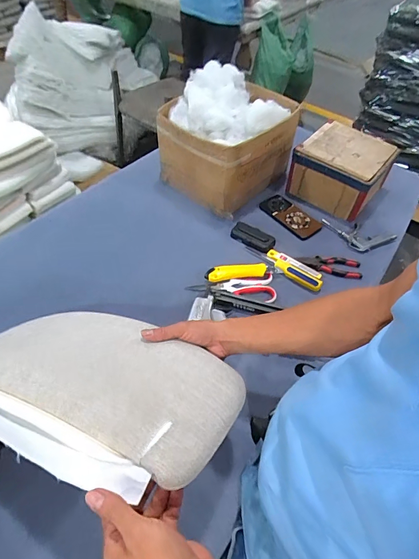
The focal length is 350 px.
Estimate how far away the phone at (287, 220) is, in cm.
91.1
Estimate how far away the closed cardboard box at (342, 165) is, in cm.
94.6
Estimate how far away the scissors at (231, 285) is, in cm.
75.2
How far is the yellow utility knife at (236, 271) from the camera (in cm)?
77.8
